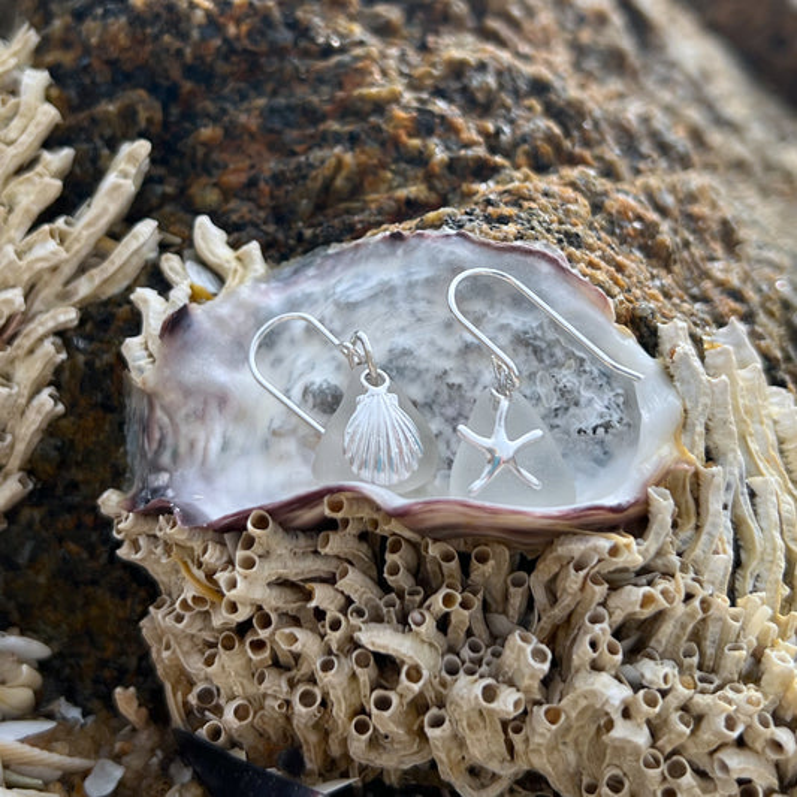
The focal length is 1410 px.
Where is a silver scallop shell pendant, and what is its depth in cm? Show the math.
Location: (382, 435)
Edge pixels: (367, 371), (391, 485)
Span in pixels = √((391 - 367)² + (485 - 371)²) = 116 px
Physical span ≈ 1.5 cm
Distance = focal length × physical span / span in pixels = 1410 × 1.5 / 116 = 18.2 cm
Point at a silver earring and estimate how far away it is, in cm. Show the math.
Location: (512, 417)
Edge pixels: (509, 274), (515, 501)
Span in pixels = √((515 - 509)² + (501 - 274)²) = 227 px
Physical span ≈ 2.9 cm
Distance = focal length × physical span / span in pixels = 1410 × 2.9 / 227 = 18.0 cm
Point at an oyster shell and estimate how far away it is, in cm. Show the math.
Location: (426, 362)
Edge pixels: (135, 398), (664, 380)
Span in pixels = √((664 - 135)² + (398 - 380)²) = 529 px
Physical span ≈ 7.3 cm
Distance = focal length × physical span / span in pixels = 1410 × 7.3 / 529 = 19.5 cm
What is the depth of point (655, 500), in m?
0.176
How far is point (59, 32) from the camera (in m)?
0.229
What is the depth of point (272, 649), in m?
0.183
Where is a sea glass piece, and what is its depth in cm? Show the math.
Location: (376, 438)
Edge pixels: (329, 419), (435, 465)
Span in pixels = √((435 - 329)² + (465 - 419)²) = 116 px
Physical span ≈ 1.5 cm
Distance = focal length × physical span / span in pixels = 1410 × 1.5 / 116 = 18.2 cm
